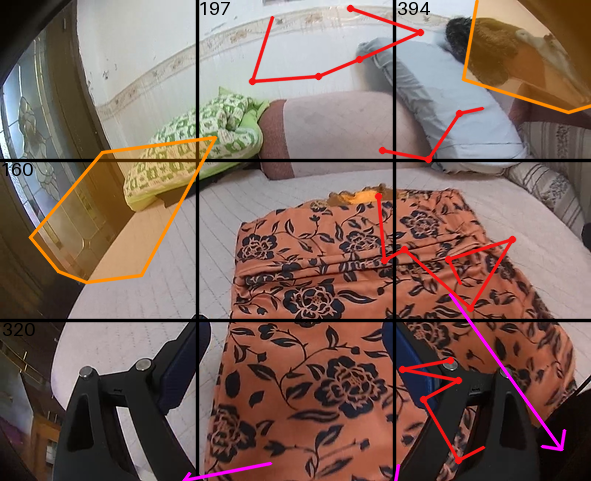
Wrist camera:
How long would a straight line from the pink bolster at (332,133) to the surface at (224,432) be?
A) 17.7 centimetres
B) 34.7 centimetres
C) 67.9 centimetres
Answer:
C) 67.9 centimetres
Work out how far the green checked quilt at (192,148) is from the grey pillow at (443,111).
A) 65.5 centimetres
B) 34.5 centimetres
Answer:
A) 65.5 centimetres
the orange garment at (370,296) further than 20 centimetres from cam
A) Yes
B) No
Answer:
A) Yes
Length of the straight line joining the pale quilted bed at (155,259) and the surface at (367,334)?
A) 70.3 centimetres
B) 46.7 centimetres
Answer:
B) 46.7 centimetres
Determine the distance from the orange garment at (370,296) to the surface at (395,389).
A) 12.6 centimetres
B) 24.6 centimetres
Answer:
A) 12.6 centimetres
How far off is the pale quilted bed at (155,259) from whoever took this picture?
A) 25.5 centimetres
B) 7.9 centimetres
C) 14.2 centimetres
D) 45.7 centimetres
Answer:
D) 45.7 centimetres
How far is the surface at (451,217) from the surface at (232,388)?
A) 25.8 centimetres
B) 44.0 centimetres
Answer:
B) 44.0 centimetres
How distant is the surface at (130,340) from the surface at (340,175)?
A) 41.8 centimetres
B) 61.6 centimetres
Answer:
B) 61.6 centimetres
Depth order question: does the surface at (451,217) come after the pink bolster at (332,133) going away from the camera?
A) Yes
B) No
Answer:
B) No
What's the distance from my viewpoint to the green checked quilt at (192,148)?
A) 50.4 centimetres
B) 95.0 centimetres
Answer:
A) 50.4 centimetres
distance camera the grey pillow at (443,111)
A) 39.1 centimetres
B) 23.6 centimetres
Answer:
A) 39.1 centimetres
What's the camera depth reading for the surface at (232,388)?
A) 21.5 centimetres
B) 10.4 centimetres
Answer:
A) 21.5 centimetres
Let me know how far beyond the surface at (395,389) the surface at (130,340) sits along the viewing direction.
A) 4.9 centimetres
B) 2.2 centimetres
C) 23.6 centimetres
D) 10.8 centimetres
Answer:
D) 10.8 centimetres
